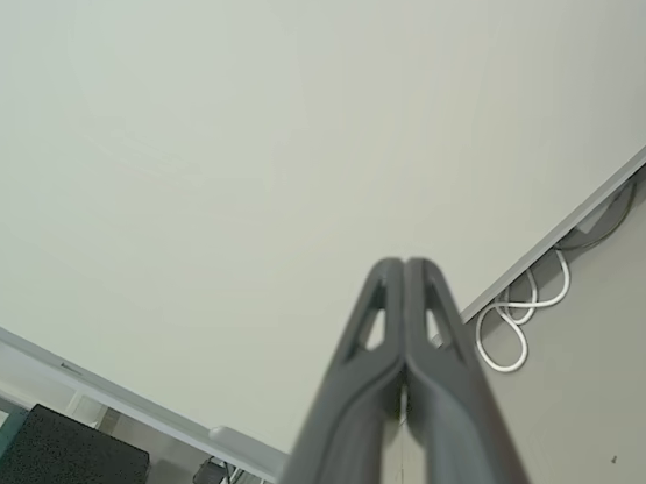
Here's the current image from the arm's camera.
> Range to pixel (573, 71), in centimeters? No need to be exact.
It's about 66 centimeters away.
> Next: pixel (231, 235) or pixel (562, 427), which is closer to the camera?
Pixel (562, 427).
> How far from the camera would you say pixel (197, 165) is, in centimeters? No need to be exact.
Pixel (197, 165) sits about 76 centimeters away.
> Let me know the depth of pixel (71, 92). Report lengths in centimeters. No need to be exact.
Maybe 72 centimeters.
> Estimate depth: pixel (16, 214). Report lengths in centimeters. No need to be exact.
It's 82 centimeters away.
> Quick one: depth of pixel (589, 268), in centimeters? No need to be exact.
The camera is 79 centimeters from pixel (589, 268).
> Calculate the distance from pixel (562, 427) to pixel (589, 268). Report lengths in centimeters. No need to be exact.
roughly 24 centimeters
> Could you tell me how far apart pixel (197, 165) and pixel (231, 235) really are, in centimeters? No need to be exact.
About 11 centimeters, straight-line.
